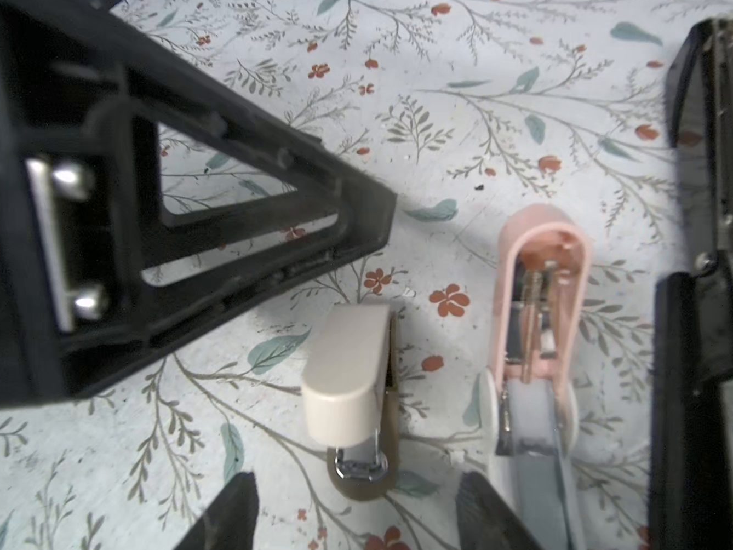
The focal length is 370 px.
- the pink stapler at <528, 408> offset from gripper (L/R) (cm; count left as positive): -5.9
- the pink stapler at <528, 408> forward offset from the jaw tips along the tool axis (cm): 3.2
